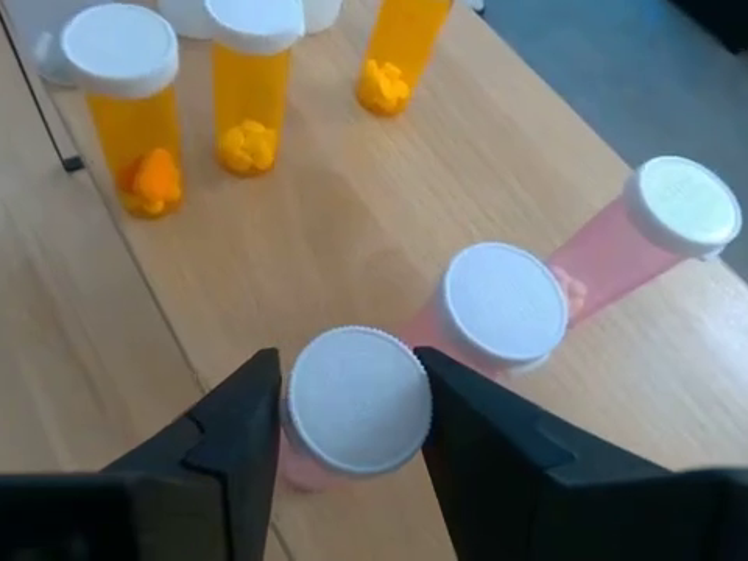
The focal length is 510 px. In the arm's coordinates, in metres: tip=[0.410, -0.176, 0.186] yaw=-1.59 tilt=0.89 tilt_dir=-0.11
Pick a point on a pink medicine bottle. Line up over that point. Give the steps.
Pink medicine bottle: pixel (352, 409)
Where the gripper would land: (355, 366)
Error right in the picture ≈ -0.004 m
Error up in the picture ≈ -0.014 m
Picture right, in the arm's axes = (cos(yaw), sin(yaw)) = (cos(-1.59), sin(-1.59)) = (-0.019, -1.000)
Picture up, in the arm's axes = (-sin(yaw), cos(yaw)) = (1.000, -0.019)
Move = error right × picture right + error up × picture up = -0.004 × (-0.019, -1.000) + (-0.014) × (1.000, -0.019) = (-0.014, 0.004) m
New position = tip + move = (0.410, -0.176) + (-0.014, 0.004) = (0.396, -0.172) m
Distance to move = √((-0.014)² + 0.004²) = 0.015 m
Lined up before the move (within 0.02 m)? 0.015 < 0.02, so yes
